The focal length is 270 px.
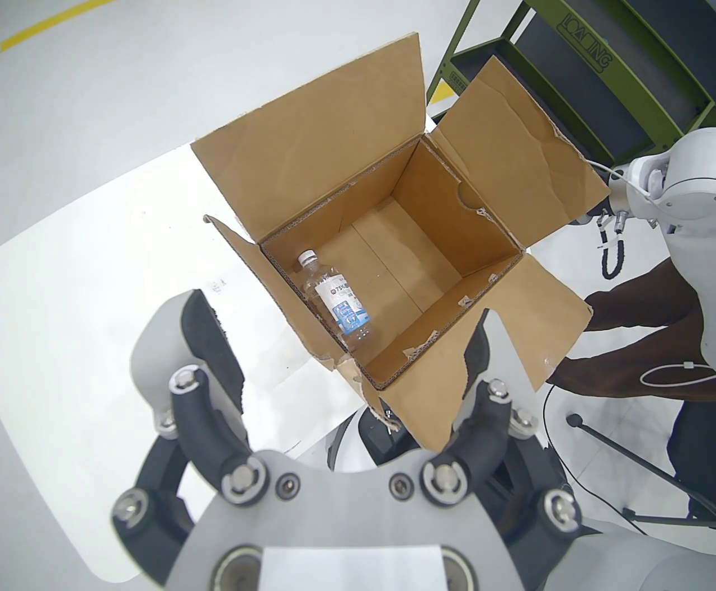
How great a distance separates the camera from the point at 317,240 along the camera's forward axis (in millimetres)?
460

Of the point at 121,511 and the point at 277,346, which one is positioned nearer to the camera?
the point at 121,511

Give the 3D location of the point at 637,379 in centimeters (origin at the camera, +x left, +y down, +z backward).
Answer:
(-78.8, 21.9, -66.3)

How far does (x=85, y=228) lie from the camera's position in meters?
0.439

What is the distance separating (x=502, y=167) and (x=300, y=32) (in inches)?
66.83

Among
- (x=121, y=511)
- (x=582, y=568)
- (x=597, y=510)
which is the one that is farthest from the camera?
(x=597, y=510)

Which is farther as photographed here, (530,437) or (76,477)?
(76,477)

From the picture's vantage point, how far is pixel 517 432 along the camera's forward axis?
3.20 inches

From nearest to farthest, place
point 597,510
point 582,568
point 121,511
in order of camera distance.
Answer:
point 121,511
point 582,568
point 597,510

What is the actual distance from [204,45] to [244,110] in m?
0.469

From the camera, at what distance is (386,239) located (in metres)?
0.526

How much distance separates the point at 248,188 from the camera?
30.0cm

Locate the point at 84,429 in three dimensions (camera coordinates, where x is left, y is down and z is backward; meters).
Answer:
(0.412, 0.204, -0.385)

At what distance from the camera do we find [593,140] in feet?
2.988

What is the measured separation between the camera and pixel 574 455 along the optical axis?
1129 mm

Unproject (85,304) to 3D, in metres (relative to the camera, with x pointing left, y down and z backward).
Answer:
(0.434, 0.008, -0.418)

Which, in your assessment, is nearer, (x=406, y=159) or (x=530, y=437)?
(x=530, y=437)

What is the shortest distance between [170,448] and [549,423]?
152.0cm

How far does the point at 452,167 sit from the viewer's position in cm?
39.6

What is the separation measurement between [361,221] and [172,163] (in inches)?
14.72

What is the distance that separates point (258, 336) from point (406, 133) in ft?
1.292

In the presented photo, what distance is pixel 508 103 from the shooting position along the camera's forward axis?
320 mm

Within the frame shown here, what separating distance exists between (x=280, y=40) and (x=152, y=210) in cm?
149.6
